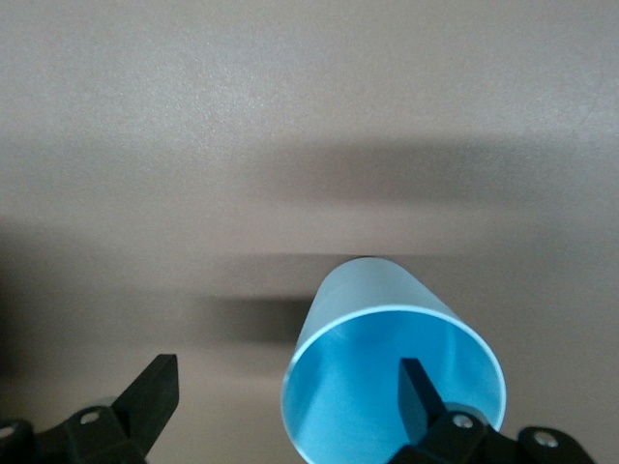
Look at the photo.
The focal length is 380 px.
- the depth at pixel column 28, row 333? Answer in a sentence.
- The camera is 8.7 inches from pixel column 28, row 333.
- the depth at pixel column 116, row 59? Answer in a sentence.
- The camera is 7.1 inches from pixel column 116, row 59.
- the depth at pixel column 135, row 294? Answer in a sentence.
- The camera is 8.3 inches from pixel column 135, row 294.
